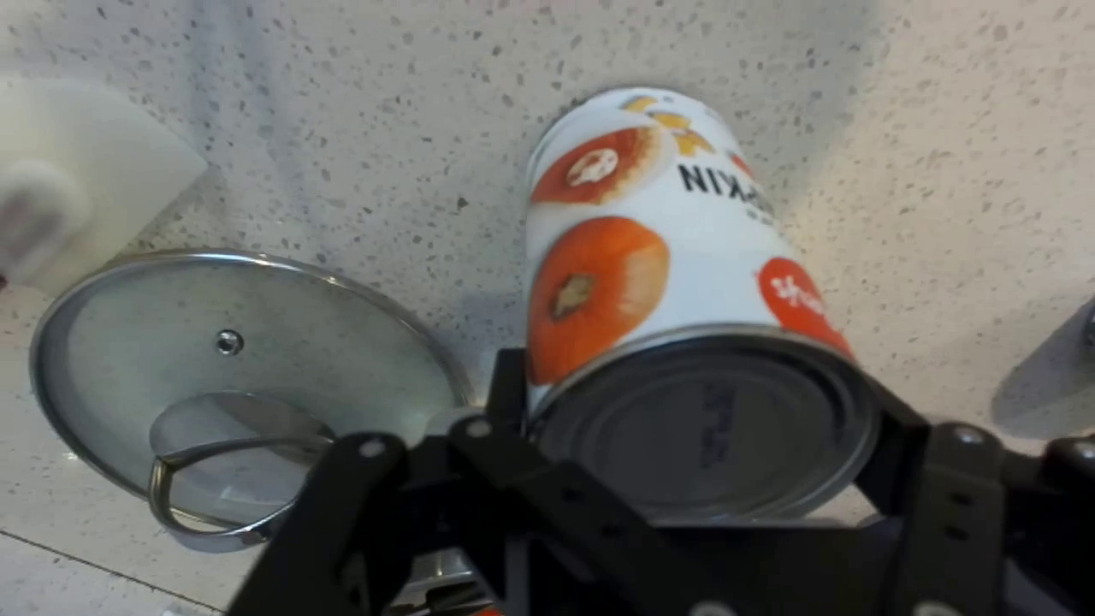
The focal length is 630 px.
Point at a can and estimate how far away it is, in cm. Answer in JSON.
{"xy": [701, 394], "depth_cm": 12.4}
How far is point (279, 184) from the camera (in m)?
0.212
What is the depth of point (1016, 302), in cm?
25.7
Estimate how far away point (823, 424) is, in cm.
13.0
